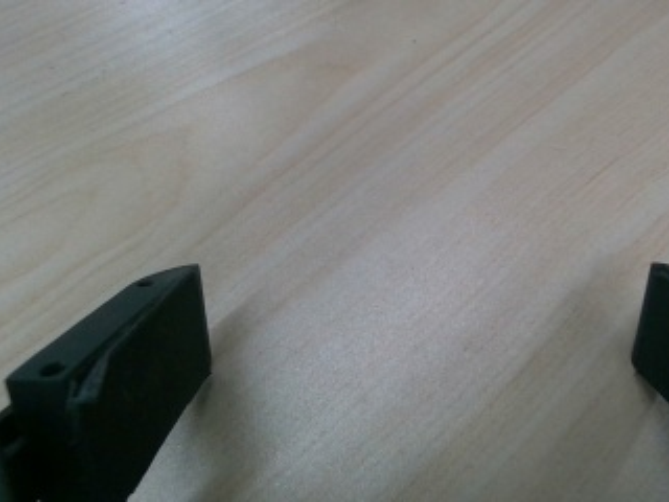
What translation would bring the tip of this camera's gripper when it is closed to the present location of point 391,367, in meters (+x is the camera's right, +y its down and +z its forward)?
(-0.004, 0.024, 0.009)

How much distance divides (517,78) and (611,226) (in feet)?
0.225

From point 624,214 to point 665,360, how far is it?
0.064 metres

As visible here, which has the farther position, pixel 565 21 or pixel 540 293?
pixel 565 21

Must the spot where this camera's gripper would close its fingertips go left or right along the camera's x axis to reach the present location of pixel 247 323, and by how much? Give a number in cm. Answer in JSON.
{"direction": "left", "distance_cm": 4.4}

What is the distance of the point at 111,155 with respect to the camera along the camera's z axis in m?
0.170

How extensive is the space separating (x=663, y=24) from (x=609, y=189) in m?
0.090

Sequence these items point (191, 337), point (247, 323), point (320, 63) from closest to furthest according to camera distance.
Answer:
point (191, 337)
point (247, 323)
point (320, 63)

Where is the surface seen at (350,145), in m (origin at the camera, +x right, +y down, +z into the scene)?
(0.006, -0.037, 0.158)

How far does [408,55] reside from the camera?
177 mm

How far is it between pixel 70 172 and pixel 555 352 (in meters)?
0.170

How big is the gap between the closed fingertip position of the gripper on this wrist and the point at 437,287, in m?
0.019

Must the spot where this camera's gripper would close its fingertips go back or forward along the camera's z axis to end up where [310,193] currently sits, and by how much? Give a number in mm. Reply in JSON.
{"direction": "forward", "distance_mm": 38}

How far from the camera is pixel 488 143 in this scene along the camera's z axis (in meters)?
0.150

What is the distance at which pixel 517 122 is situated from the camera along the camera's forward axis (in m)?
0.153

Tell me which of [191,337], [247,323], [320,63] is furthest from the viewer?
[320,63]

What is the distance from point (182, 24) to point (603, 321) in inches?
7.95

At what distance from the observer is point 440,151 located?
5.94 inches

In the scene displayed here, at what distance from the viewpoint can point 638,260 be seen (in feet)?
0.409

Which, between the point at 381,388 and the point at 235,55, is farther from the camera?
the point at 235,55

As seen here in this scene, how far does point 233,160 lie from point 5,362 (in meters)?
0.087

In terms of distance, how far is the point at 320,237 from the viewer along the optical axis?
0.142m

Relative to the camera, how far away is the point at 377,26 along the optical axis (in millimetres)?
189

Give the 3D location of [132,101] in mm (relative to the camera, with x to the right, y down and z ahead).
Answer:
(-78, -58, 183)

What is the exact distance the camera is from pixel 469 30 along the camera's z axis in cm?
18.1

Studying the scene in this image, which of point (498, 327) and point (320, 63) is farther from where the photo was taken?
point (320, 63)

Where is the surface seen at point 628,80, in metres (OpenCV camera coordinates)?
(0.107, -0.062, 0.156)
